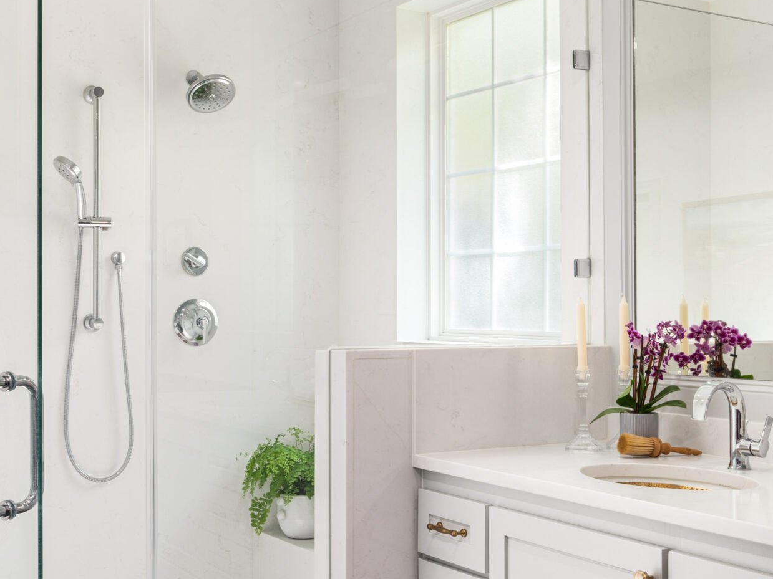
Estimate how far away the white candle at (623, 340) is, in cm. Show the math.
Opposite edges: (623, 296), (623, 386)
True size: about 21.8 cm
Size in pixels = 386 - 296 = 90 px
Focal length: about 1090 px
Distance = focal length * true size / size in pixels = 1090 * 21.8 / 90 = 264.0 cm
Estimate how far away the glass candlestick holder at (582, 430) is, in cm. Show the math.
Opposite edges: (583, 373), (583, 451)
True size: about 17.7 cm
Size in pixels = 451 - 373 = 78 px
Distance = focal length * true size / size in pixels = 1090 * 17.7 / 78 = 247.3 cm
